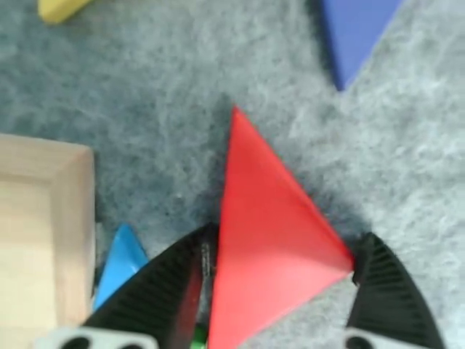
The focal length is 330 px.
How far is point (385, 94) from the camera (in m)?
0.099
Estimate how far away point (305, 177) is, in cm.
10.8
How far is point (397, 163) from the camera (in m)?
0.106
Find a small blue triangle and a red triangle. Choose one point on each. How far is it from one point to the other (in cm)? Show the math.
Small blue triangle: pixel (356, 23), depth ≈ 8.5 cm
Red triangle: pixel (281, 254), depth ≈ 10.7 cm
Gap across the image ≈ 6.7 cm
Depth gap = 10.7 − 8.5 = 2.2 cm
Distance = √(gap across the image² + depth gap²) = √(6.7² + 2.2²) = 7.1 cm
